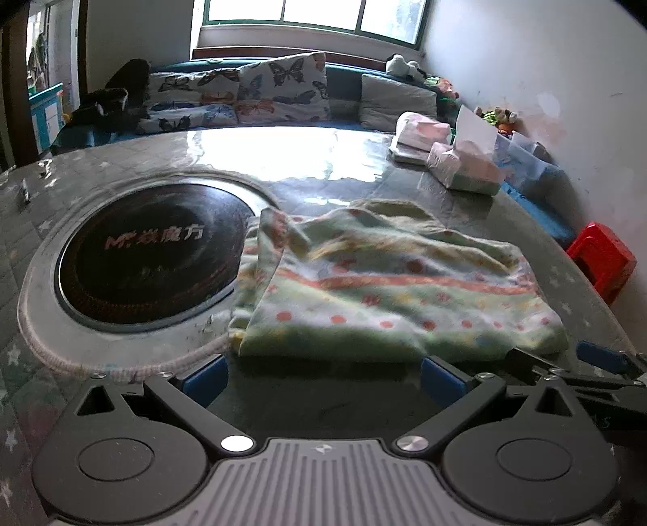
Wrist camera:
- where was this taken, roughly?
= at a table in a living room
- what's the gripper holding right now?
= nothing, it's empty
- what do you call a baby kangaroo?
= a joey
- Is pixel 195,93 in front of the round black cooktop @ 153,254, as seen from the camera?
= no
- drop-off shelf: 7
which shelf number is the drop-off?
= 7
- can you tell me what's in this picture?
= a folded, colourful patterned cloth lies on a round table next to a built-in black cooktop, with a cushioned sofa under a window behind it and a gripper in the foreground.
